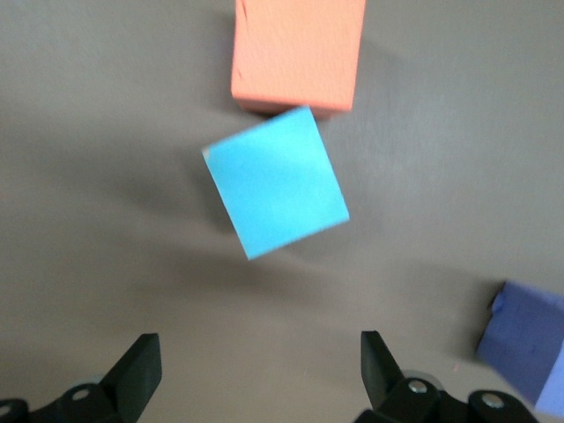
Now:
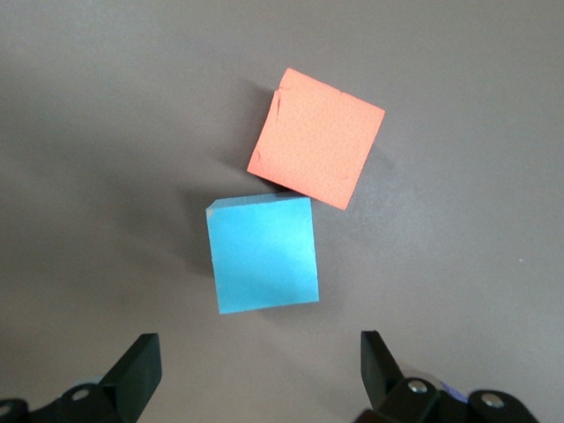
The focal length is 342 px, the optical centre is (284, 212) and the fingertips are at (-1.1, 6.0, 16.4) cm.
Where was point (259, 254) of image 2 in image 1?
[270, 183]
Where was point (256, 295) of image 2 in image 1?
[280, 228]
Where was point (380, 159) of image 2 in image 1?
[379, 54]
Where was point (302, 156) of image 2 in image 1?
[287, 61]
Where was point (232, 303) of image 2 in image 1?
[257, 243]
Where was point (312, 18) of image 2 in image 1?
out of view
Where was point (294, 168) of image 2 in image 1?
[282, 77]
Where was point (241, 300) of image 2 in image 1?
[266, 237]
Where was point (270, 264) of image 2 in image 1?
[286, 191]
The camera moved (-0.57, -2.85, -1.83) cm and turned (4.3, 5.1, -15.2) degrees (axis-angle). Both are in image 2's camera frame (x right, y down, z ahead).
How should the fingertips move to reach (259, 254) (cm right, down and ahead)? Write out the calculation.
Same point in image 1: (270, 183)
Lens distortion: small
Corrected for the turn = (270, 183) rotated by (-4.3, -5.1, 15.2) degrees = (245, 202)
Parallax in y = 202 - 254 = -52 px
Pixels from centre = 202 - 212 = -10 px
Depth = (focal length * move down - pixels from centre * move ahead) / parallax = (342 * (-2.85) - (-10) * (-1.83)) / (-52) = (-974.7 - 18.3) / (-52) = -993 / (-52) = 19.1 cm
Right of the camera = (x - centre x) * depth / focal length = (259 - 284) * 19.1 / 342 = -1.4 cm
Down from the camera = (y - centre y) * depth / focal length = (254 - 212) * 19.1 / 342 = 2.3 cm
From the fingertips = (right, down, depth) - fingertips = (-1.4, 2.3, 19.1) - (-1.1, 6.0, 16.4) = (-0.3, -3.7, 2.7) cm
Is that point where the fingertips would close? no
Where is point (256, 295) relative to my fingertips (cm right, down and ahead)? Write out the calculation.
Same point in image 1: (280, 228)
Lens distortion: small
Corrected for the turn = (280, 228) rotated by (-4.3, -5.1, 15.2) degrees = (242, 248)
Parallax in y = 248 - 295 = -47 px
Pixels from centre = 248 - 212 = 36 px
Depth = (focal length * move down - pixels from centre * move ahead) / parallax = (342 * (-2.85) - 36 * (-1.83)) / (-47) = (-974.7 - (-65.88)) / (-47) = -908.82 / (-47) = 19.3 cm
Right of the camera = (x - centre x) * depth / focal length = (256 - 284) * 19.3 / 342 = -1.6 cm
Down from the camera = (y - centre y) * depth / focal length = (295 - 212) * 19.3 / 342 = 4.7 cm
From the fingertips = (right, down, depth) - fingertips = (-1.6, 4.7, 19.3) - (-1.1, 6.0, 16.4) = (-0.5, -1.3, 2.9) cm
Is that point where the fingertips would close? no
